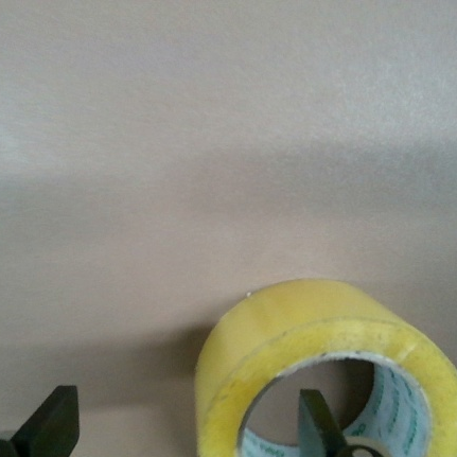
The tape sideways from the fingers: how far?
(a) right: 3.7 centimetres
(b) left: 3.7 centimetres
(a)
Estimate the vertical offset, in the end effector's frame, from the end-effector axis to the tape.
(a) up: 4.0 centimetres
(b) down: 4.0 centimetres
(a)
